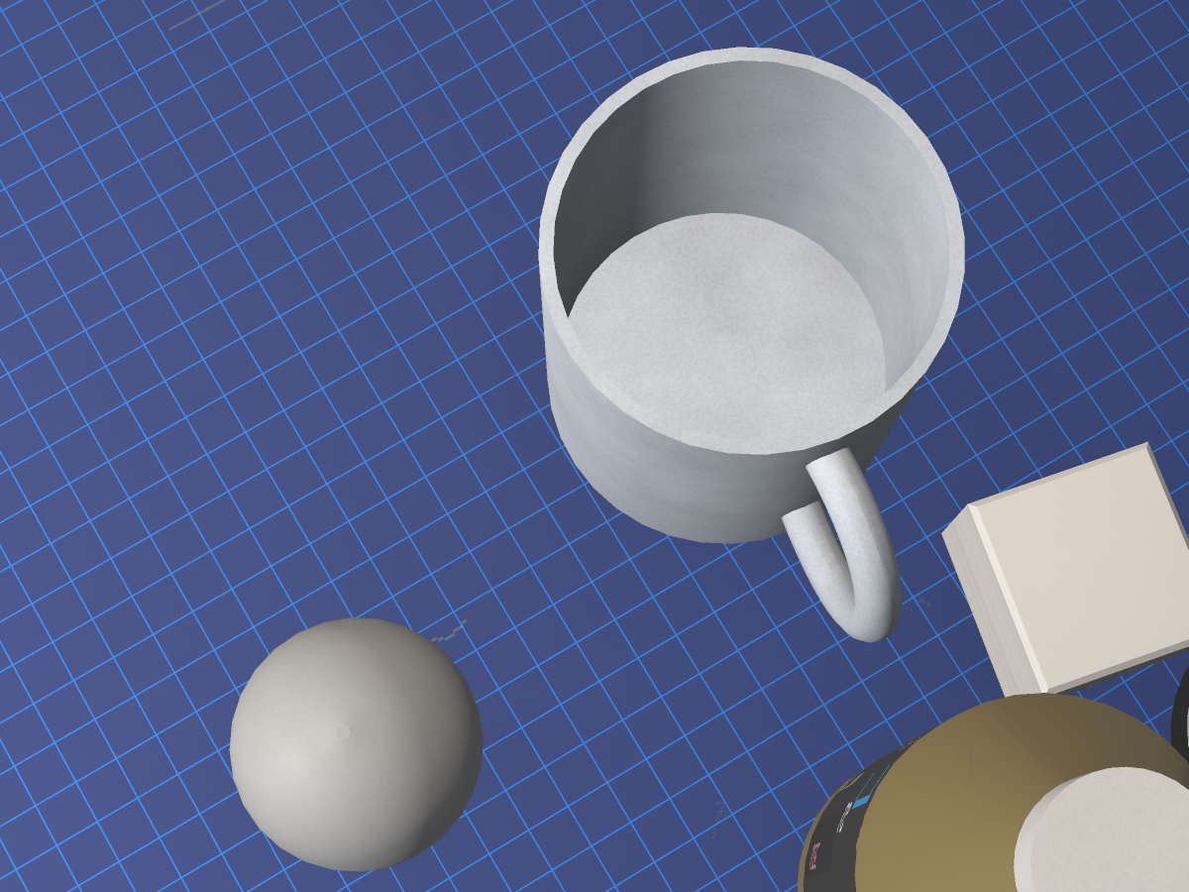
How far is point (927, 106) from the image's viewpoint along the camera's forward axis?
549mm

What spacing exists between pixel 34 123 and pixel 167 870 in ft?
0.629

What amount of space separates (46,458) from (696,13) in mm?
200

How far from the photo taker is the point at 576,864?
506 millimetres

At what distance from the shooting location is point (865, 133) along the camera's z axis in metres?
0.457

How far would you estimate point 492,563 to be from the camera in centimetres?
52.2

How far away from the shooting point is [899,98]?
1.801 ft

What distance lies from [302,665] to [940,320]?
15.6 centimetres

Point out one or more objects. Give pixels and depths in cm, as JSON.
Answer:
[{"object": "mug", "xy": [749, 306], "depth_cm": 53.2}]

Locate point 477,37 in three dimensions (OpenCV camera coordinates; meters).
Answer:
(-0.030, -0.105, 0.552)

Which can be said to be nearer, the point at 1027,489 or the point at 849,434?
the point at 849,434

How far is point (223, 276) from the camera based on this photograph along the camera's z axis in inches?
21.18

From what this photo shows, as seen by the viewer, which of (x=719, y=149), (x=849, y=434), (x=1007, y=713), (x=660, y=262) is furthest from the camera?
(x=660, y=262)

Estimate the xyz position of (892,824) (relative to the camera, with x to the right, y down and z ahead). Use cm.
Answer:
(5.2, 6.6, 37.6)

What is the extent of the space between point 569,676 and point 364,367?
0.092m

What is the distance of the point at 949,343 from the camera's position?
0.535 meters

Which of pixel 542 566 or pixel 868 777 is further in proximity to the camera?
pixel 542 566

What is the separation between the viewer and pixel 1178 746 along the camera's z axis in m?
0.506
